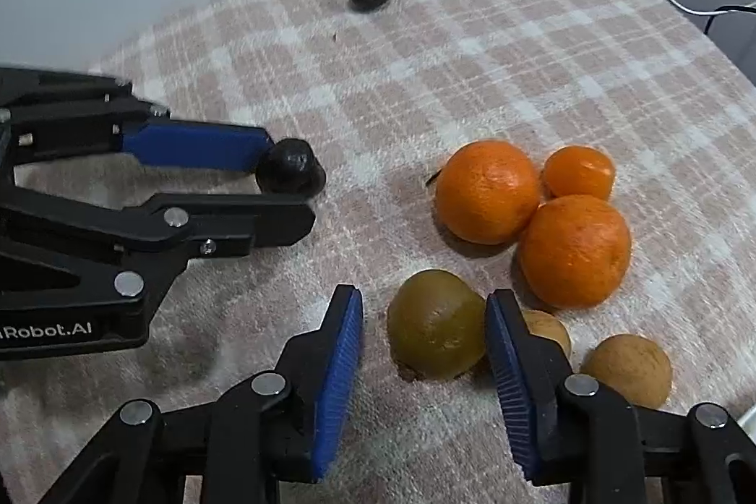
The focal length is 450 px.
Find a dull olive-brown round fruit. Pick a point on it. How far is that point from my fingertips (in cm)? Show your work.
Where the fingertips would meet: pixel (422, 311), depth ≈ 12.9 cm
Dull olive-brown round fruit: pixel (436, 332), depth ≈ 12.1 cm
Forward = object depth - fingertip depth = 12.1 - 12.9 = -0.8 cm
Right of the fingertips ≈ 0.4 cm
Down from the fingertips ≈ 0.4 cm
Total distance = √(forward² + right² + down²) = √((-0.8)² + 0.4² + 0.4²) = 1.0 cm
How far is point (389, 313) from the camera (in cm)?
13.3
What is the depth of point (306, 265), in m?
0.153
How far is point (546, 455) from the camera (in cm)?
6.5
